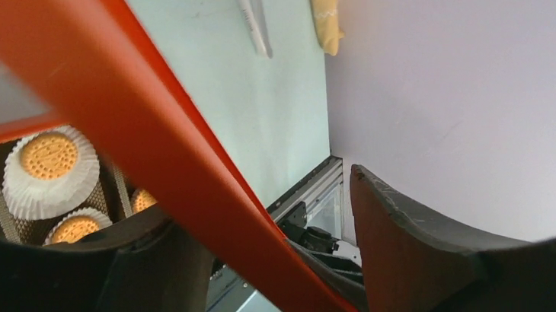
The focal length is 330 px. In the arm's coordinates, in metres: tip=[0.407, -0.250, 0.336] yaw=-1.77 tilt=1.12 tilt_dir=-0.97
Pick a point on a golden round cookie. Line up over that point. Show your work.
Golden round cookie: pixel (49, 154)
Spot straight below the gripper: (50, 121)
Offset right in the image ≈ 0.004 m
Offset up in the image ≈ -0.037 m
Image right, in the arm's axes = (cos(yaw), sin(yaw)) = (cos(-1.77), sin(-1.77)) = (-0.198, -0.980)
Image up, in the arm's axes = (-sin(yaw), cos(yaw)) = (0.980, -0.198)
Move = offset right * image right + offset up * image up = 0.004 * (-0.198, -0.980) + (-0.037) * (0.980, -0.198) = (-0.037, 0.003) m
Goal = tip + move = (0.407, -0.250) + (-0.037, 0.003) = (0.370, -0.247) m
Length of the move = sqrt((-0.037)^2 + 0.003^2) = 0.037 m
Lined up to begin with (within 0.02 m)? 0.037 >= 0.02, so no
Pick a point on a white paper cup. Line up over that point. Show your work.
White paper cup: pixel (39, 199)
Spot straight below the gripper: (50, 121)
Offset right in the image ≈ -0.005 m
Offset up in the image ≈ -0.085 m
Image right, in the arm's axes = (cos(yaw), sin(yaw)) = (cos(-1.77), sin(-1.77)) = (-0.198, -0.980)
Image up, in the arm's axes = (-sin(yaw), cos(yaw)) = (0.980, -0.198)
Move = offset right * image right + offset up * image up = -0.005 * (-0.198, -0.980) + (-0.085) * (0.980, -0.198) = (-0.082, 0.022) m
Goal = tip + move = (0.407, -0.250) + (-0.082, 0.022) = (0.325, -0.228) m
Length of the move = sqrt((-0.082)^2 + 0.022^2) = 0.085 m
Lined up to begin with (within 0.02 m)? 0.085 >= 0.02, so no
